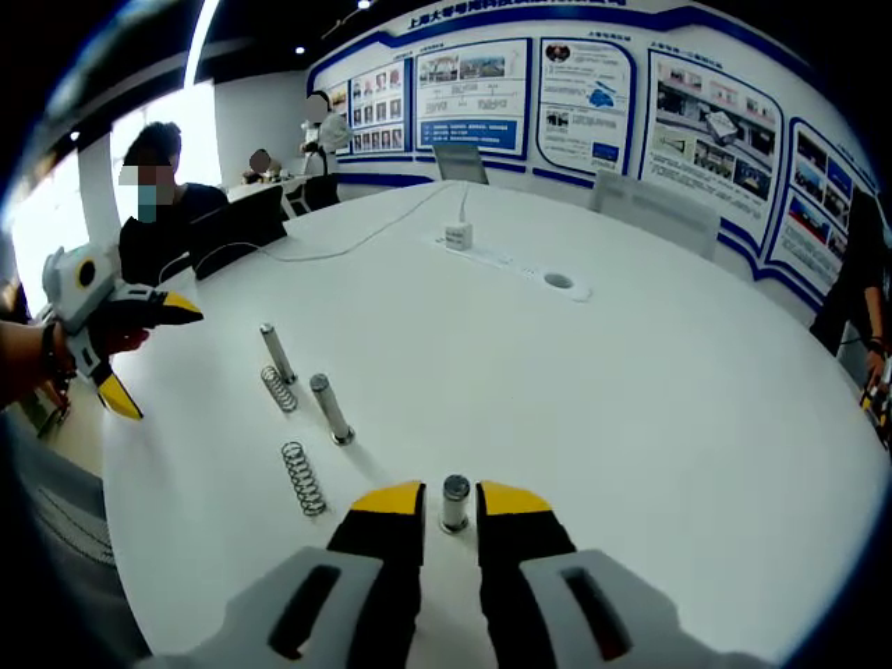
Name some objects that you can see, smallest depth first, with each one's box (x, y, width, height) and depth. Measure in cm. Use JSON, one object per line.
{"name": "metal pin", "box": [440, 474, 31, 60], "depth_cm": 10.9}
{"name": "metal coil spring", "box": [282, 442, 44, 75], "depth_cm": 15.0}
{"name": "metal pin", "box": [309, 374, 46, 72], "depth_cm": 18.0}
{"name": "metal pin", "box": [261, 323, 36, 62], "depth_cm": 19.1}
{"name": "metal coil spring", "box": [261, 365, 37, 48], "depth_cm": 22.1}
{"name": "white power strip", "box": [433, 237, 159, 65], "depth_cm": 36.5}
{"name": "black laptop", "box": [190, 185, 96, 95], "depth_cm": 41.8}
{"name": "white power adapter", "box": [445, 222, 27, 29], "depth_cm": 42.0}
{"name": "white office chair", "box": [590, 170, 131, 91], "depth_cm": 59.4}
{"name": "white office chair", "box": [433, 144, 55, 41], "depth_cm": 170.0}
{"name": "white office chair", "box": [283, 183, 29, 36], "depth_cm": 182.8}

